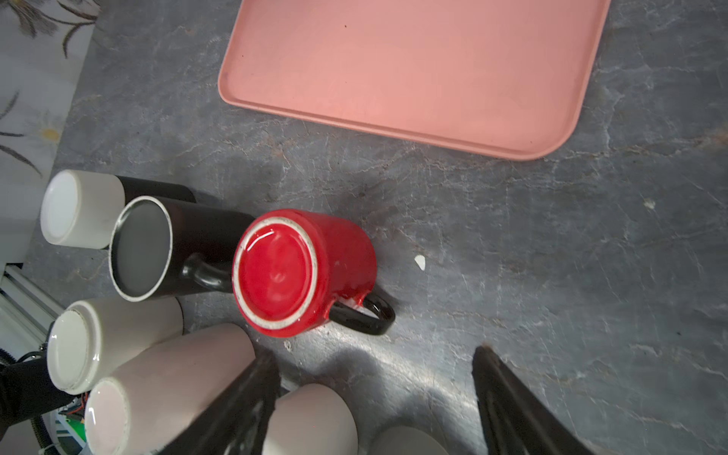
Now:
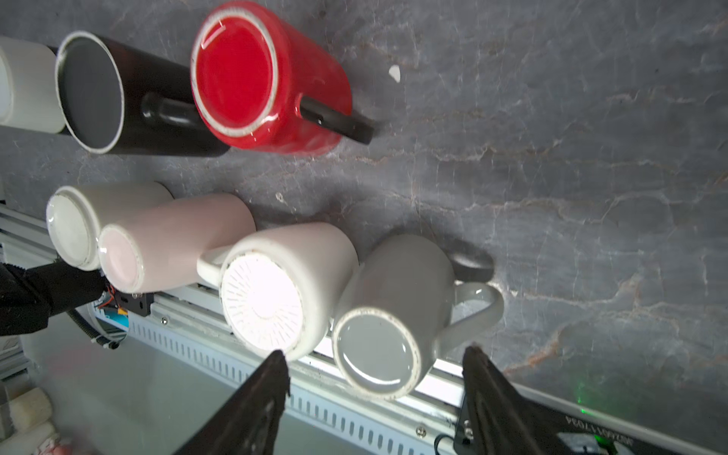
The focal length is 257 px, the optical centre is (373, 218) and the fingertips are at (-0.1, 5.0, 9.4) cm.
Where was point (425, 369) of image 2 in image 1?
out of view
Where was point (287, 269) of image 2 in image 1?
out of view
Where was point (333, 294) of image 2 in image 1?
out of view
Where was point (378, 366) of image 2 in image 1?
out of view
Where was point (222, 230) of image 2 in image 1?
[221, 380]
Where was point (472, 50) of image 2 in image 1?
[495, 262]
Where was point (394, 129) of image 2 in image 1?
[413, 312]
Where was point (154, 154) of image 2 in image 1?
[178, 295]
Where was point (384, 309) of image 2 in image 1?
out of view
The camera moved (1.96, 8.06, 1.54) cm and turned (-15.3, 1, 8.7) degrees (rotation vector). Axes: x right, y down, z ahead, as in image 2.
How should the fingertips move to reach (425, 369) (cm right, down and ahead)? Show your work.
Match in image 1: out of view, so can't triangulate
Depth by eye ~ 13.7 cm
Right of the camera ~ 2.7 cm
Down from the camera ~ 7.5 cm
Offset = (right, down, depth) - fingertips = (2.7, 7.5, 13.7) - (-0.1, 5.0, 9.4) = (2.8, 2.5, 4.3) cm
Between the fingers? no
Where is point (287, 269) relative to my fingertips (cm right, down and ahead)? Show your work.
Match in image 1: out of view, so can't triangulate
Depth by eye ~ 16.9 cm
Right of the camera ~ -5.7 cm
Down from the camera ~ 3.1 cm
Offset = (right, down, depth) - fingertips = (-5.7, 3.1, 16.9) - (-0.1, 5.0, 9.4) = (-5.6, -1.9, 7.5) cm
Between the fingers? no
